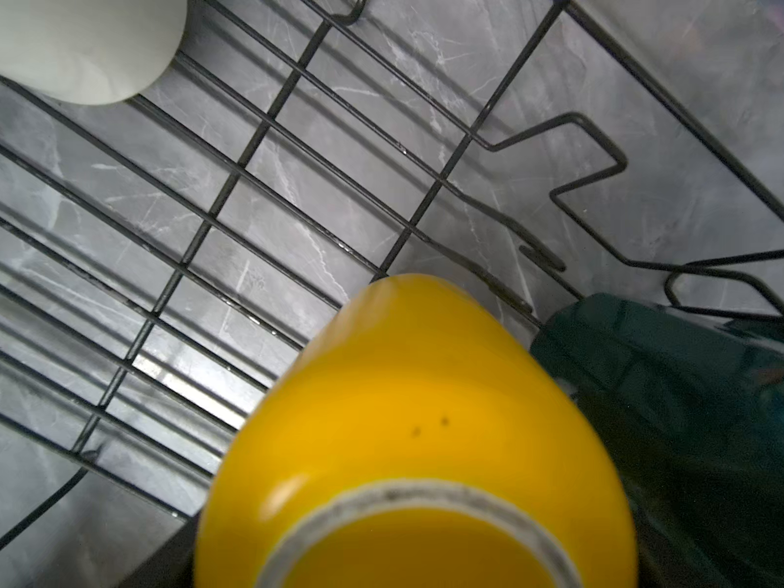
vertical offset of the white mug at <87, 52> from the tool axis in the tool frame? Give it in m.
In the gripper's own frame, the vertical correction needed to align with the white mug at <87, 52> is 0.105 m up.
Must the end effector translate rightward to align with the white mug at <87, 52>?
No
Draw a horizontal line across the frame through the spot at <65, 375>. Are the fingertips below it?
Yes.
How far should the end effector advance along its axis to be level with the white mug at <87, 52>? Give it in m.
The forward offset of the white mug at <87, 52> from the gripper's fingertips along the gripper's pointing direction is 0.076 m.
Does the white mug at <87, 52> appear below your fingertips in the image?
No.
